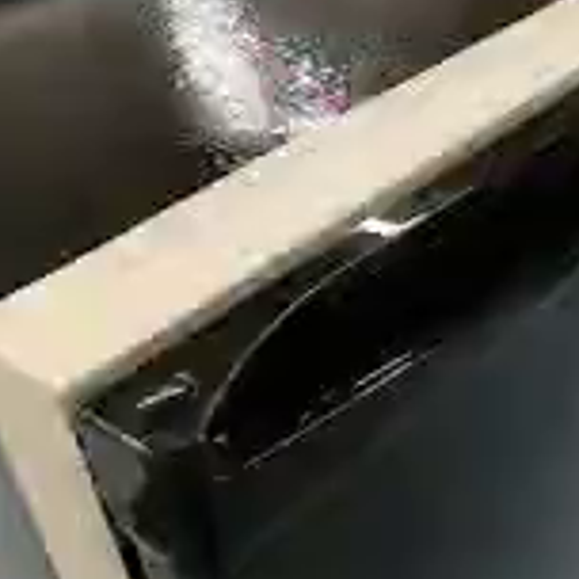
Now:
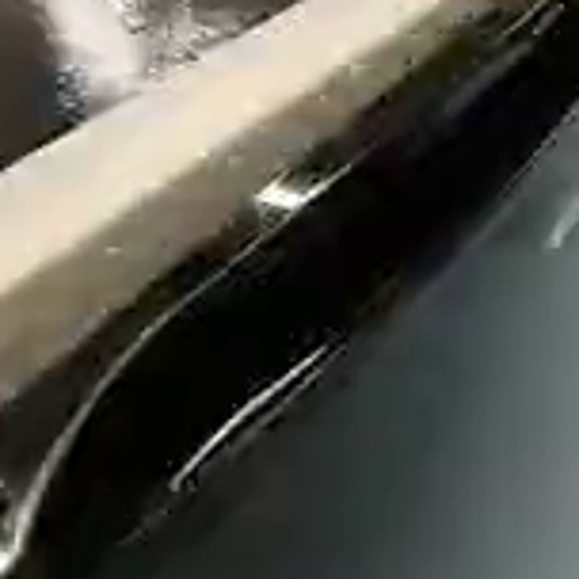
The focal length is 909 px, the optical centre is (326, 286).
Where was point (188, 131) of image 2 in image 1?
[402, 148]
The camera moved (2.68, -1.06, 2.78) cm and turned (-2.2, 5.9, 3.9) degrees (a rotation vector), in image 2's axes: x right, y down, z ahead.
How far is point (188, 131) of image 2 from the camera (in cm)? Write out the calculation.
Same point in image 1: (402, 148)
Lens distortion: small
Without the rotation = (402, 148) rotated by (2.2, -5.9, -3.9) degrees = (298, 111)
Disparity in x = 298 - 188 = 110 px
Pixels from centre = 298 - 326 = -28 px
Depth = (focal length · move right - pixels from centre · move ahead) / disparity = (909 · 2.68 - (-28) · 2.78) / 110 = (2436.12 - (-77.84)) / 110 = 2513.96 / 110 = 22.9 cm
